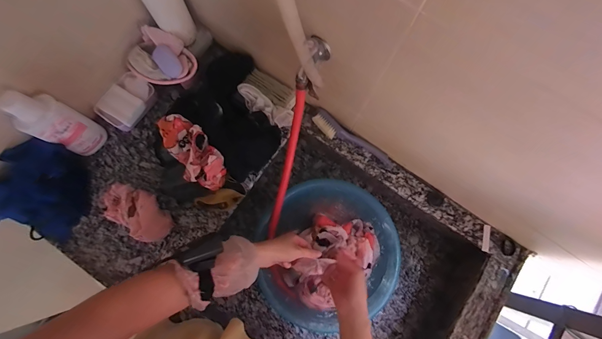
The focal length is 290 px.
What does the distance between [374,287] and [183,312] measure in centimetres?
44.6

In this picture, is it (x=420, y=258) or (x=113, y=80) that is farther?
(x=420, y=258)

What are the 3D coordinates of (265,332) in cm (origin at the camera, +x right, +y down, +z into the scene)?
(-9.5, 43.2, 77.3)

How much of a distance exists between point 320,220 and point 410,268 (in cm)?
33.3

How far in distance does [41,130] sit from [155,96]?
241mm

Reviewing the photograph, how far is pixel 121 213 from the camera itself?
0.607 meters

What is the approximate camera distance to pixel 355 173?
0.869m

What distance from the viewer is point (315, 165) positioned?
2.873 feet

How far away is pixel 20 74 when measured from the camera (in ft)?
1.767

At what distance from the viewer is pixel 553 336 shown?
1.692 feet

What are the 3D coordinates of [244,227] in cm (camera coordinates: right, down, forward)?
(-16.2, 16.6, 83.2)

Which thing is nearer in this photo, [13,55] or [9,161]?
[13,55]

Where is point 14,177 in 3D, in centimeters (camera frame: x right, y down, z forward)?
(-55.1, 1.6, 56.1)

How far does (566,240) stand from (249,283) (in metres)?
0.608

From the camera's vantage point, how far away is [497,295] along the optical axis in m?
0.653

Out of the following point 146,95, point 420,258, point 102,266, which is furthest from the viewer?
point 420,258

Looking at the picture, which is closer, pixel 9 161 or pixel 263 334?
pixel 9 161

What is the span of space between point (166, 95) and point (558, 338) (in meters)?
0.947

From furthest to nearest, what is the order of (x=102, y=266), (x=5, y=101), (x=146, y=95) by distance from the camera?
(x=146, y=95), (x=102, y=266), (x=5, y=101)

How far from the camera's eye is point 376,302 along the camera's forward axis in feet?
2.296

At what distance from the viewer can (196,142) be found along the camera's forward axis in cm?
58.0

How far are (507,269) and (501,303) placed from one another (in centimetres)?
7.4

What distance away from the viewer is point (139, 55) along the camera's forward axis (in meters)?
0.655
